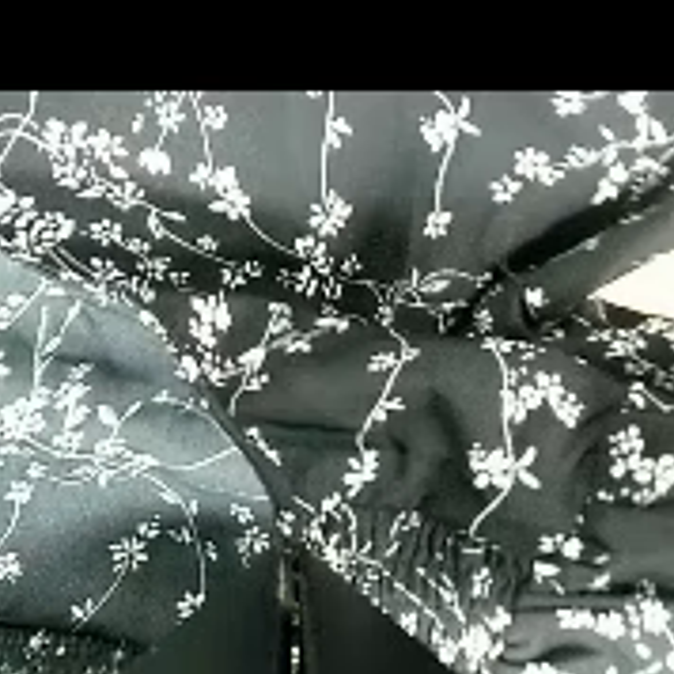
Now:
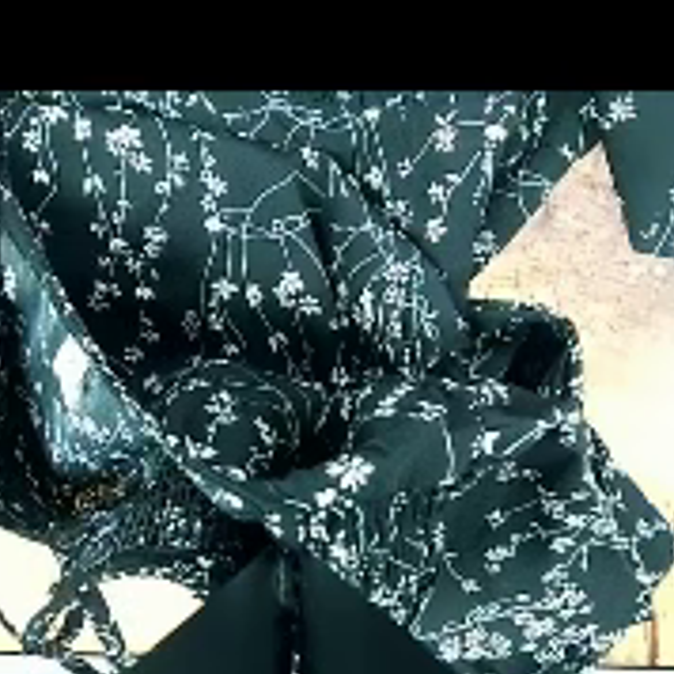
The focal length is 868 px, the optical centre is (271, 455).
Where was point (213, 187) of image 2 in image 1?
out of view
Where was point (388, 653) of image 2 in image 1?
on the gripper
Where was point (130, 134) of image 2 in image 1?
out of view
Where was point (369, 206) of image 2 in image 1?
out of view
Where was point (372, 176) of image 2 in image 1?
out of view
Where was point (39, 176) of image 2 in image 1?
out of view
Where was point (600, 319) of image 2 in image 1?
out of view
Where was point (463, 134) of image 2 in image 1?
out of view
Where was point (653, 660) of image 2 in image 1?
out of view
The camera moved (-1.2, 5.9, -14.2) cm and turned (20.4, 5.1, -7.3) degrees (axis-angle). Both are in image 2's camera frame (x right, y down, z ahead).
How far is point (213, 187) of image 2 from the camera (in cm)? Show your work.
In image 1: out of view, so can't triangulate
Depth ≈ 31.1 cm
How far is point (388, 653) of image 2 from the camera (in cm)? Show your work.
In image 1: it moves with the camera, so can't triangulate
Depth ≈ 12.3 cm
